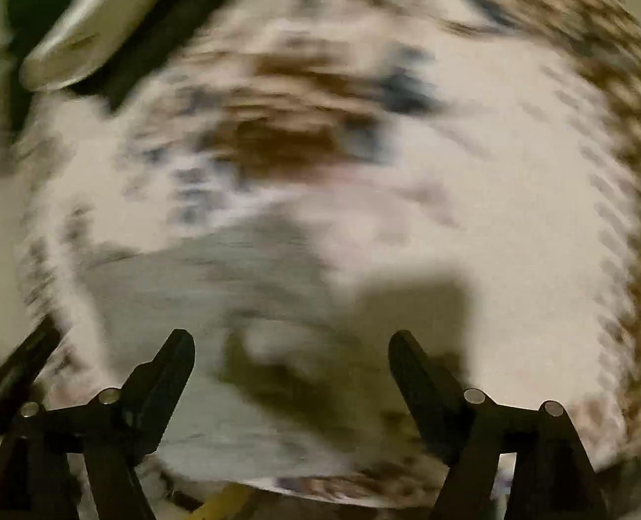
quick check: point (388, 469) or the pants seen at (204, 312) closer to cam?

point (388, 469)

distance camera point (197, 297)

22.4 cm

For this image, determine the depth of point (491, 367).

14.0 cm

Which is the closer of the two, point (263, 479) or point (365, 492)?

point (365, 492)

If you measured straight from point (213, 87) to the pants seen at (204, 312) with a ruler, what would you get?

18.1 cm

